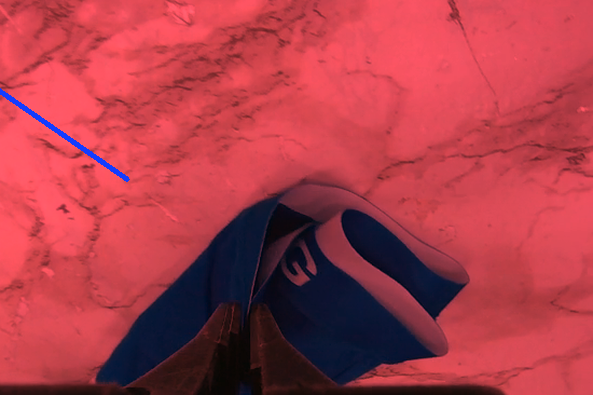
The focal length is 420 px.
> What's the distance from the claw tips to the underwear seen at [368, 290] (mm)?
56 mm
